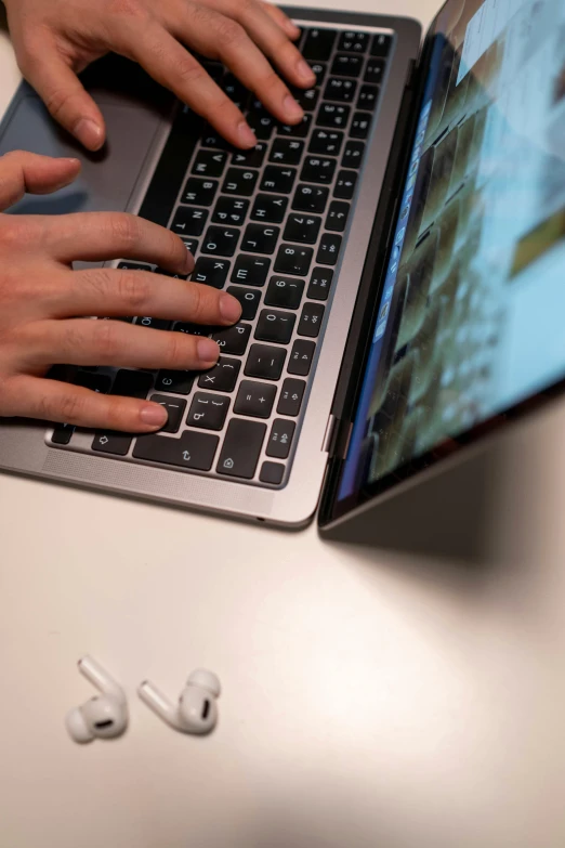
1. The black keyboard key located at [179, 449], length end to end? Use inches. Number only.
1.5
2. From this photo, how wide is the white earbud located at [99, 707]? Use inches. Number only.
0.9
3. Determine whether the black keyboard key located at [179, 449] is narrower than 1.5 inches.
Yes.
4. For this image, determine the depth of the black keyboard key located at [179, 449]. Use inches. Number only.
14.0
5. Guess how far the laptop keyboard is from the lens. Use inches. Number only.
15.7
